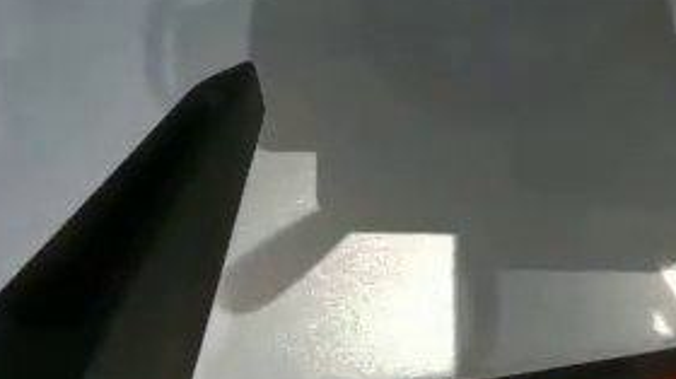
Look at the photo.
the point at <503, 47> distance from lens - 15 cm.
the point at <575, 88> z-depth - 15 cm.
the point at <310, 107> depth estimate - 16 cm.
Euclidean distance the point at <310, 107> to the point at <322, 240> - 3 cm.
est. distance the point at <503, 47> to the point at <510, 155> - 2 cm.
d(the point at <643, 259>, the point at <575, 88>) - 4 cm.
